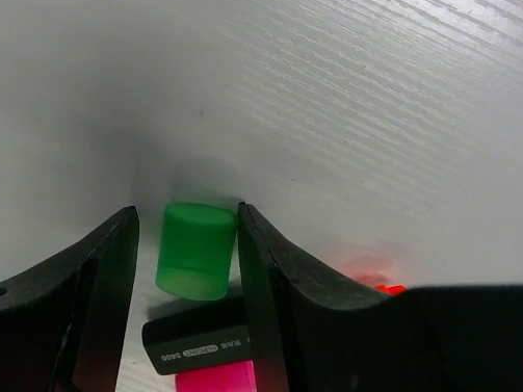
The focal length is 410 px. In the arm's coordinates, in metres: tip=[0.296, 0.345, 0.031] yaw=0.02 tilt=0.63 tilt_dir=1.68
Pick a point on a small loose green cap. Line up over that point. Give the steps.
Small loose green cap: at (197, 249)
Where the gripper would land: (187, 215)
Gap right in the image ≈ 0.005 m
Gap up in the image ≈ -0.006 m
Image right, in the arm's axes = (cos(yaw), sin(yaw)) = (cos(0.02), sin(0.02)) = (1.000, 0.020)
Image up, in the arm's axes = (-sin(yaw), cos(yaw)) = (-0.020, 1.000)
Move = gap right × image right + gap up × image up = 0.005 × (1.000, 0.020) + (-0.006) × (-0.020, 1.000) = (0.005, -0.006) m
New position = tip + move = (0.296, 0.345) + (0.005, -0.006) = (0.301, 0.339) m
Distance to move = √(0.005² + (-0.006)²) = 0.008 m
Already lined up (within 0.02 m)? 0.008 < 0.02, so yes
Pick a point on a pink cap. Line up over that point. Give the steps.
Pink cap: at (220, 387)
Where the gripper would land: (187, 215)
Gap right in the image ≈ 0.013 m
Gap up in the image ≈ -0.069 m
Image right, in the arm's axes = (cos(yaw), sin(yaw)) = (cos(0.02), sin(0.02)) = (1.000, 0.020)
Image up, in the arm's axes = (-sin(yaw), cos(yaw)) = (-0.020, 1.000)
Move = gap right × image right + gap up × image up = 0.013 × (1.000, 0.020) + (-0.069) × (-0.020, 1.000) = (0.014, -0.069) m
New position = tip + move = (0.296, 0.345) + (0.014, -0.069) = (0.310, 0.276) m
Distance to move = √(0.014² + (-0.069)²) = 0.070 m
Already lined up (within 0.02 m)? 0.070 ≥ 0.02, so no
